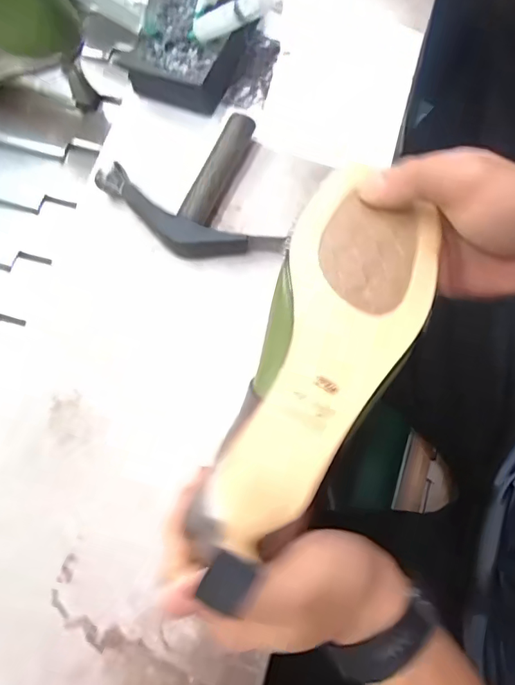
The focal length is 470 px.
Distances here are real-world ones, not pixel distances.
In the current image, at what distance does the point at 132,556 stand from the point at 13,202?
369 millimetres

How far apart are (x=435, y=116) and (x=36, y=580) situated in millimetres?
736

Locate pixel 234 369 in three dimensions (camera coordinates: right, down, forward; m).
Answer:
(-0.015, 0.024, 0.375)

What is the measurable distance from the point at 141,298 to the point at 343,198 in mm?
197

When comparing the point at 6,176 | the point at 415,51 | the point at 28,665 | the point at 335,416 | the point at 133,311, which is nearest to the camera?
the point at 335,416

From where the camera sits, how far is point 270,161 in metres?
0.423

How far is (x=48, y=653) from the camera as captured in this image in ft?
1.008

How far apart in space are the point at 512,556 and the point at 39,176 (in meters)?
0.572

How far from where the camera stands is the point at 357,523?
1.684 ft

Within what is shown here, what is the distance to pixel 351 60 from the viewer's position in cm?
47.0

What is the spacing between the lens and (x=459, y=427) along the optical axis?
0.511 metres

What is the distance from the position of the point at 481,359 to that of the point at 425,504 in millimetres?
199

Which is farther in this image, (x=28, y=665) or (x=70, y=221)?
(x=70, y=221)

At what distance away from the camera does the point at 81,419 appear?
1.183ft

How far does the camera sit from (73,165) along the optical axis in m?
0.509

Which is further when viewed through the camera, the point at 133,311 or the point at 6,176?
the point at 6,176

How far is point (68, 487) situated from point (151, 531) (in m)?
0.069

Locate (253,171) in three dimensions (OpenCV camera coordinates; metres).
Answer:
(0.000, -0.147, 0.421)

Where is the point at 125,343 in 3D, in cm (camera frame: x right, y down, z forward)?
(-10.2, 0.3, 38.6)

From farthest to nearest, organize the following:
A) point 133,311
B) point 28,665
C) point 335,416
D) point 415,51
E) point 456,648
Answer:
point 415,51
point 133,311
point 28,665
point 456,648
point 335,416

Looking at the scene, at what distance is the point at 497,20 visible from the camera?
55.7cm

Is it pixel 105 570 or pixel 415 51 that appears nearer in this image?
pixel 105 570

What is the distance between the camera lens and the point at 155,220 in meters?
0.392
